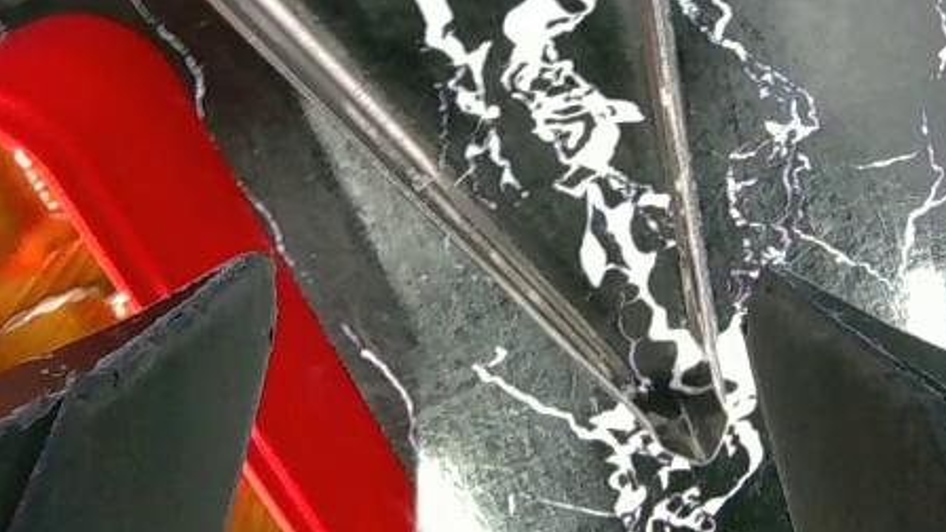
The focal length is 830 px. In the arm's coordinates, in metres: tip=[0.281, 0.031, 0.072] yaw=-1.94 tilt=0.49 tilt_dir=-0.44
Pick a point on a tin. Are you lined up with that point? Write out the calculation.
Tin: at (41, 294)
Spot straight below the gripper: (496, 159)
Offset right in the picture: about -0.108 m
Offset up in the picture: about -0.023 m
Picture right, in the arm's axes = (cos(yaw), sin(yaw)) = (cos(-1.94), sin(-1.94)) = (-0.361, -0.933)
Picture up, in the arm's axes = (-sin(yaw), cos(yaw)) = (0.933, -0.361)
Move = offset right * picture right + offset up * picture up = -0.108 * (-0.361, -0.933) + (-0.023) * (0.933, -0.361) = (0.018, 0.109) m
Target = tip + move = (0.281, 0.031) + (0.018, 0.109) = (0.299, 0.140) m
Length of the move = sqrt(0.018^2 + 0.109^2) = 0.110 m
Lined up (within 0.02 m)? 0.110 >= 0.02, so no
